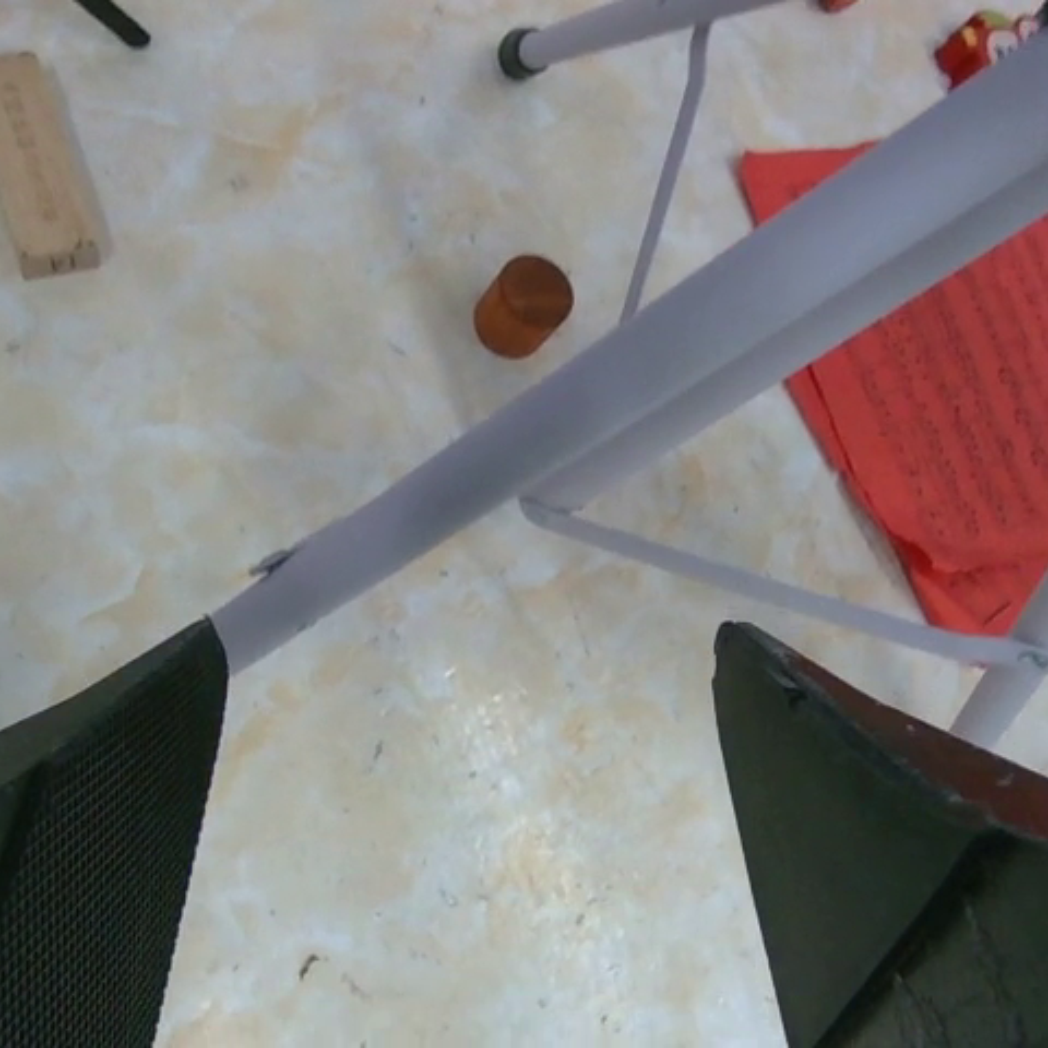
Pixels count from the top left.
With the camera turning leftward, would whatever is at the centre of the current view leave the shot earlier or later than the red page?
later
With the photo rotated by one half turn, is the red page to the right or left of the small brown cylinder at pixel (527,300)?
left
